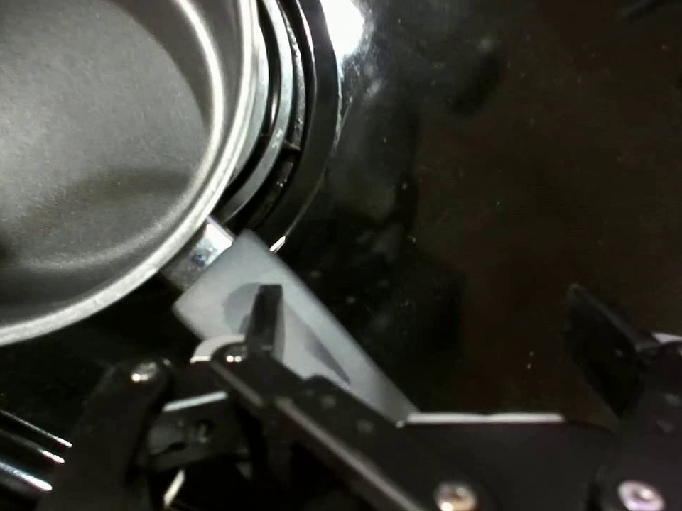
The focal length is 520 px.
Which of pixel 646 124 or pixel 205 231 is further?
pixel 646 124

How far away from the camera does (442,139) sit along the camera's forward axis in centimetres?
28.5

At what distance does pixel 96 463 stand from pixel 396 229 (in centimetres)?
21.8

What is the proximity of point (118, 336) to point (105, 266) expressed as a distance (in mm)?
39

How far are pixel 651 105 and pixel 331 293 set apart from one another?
0.704 feet

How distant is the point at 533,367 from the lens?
0.300m

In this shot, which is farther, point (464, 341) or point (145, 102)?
point (464, 341)

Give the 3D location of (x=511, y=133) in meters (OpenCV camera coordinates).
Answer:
(0.094, -0.068, 0.292)

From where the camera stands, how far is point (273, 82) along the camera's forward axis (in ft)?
0.848

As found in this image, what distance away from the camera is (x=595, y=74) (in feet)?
0.980

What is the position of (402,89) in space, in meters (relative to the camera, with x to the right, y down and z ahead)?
(0.033, -0.089, 0.280)

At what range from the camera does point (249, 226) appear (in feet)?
0.874

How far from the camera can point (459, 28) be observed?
0.284m

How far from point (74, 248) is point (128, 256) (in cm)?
2.5

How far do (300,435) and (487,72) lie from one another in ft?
0.835

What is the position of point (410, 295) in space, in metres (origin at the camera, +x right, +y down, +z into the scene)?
(0.038, 0.022, 0.286)

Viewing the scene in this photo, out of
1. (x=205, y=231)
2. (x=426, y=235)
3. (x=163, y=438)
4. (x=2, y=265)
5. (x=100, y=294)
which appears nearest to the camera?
(x=163, y=438)

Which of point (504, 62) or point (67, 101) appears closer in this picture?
point (67, 101)

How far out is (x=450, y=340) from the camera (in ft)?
0.956

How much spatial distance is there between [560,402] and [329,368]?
0.599 feet

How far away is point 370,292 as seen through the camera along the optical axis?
0.926 feet

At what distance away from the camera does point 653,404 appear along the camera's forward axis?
92 mm

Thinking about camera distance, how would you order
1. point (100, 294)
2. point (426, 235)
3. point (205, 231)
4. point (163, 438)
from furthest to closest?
point (426, 235)
point (205, 231)
point (100, 294)
point (163, 438)
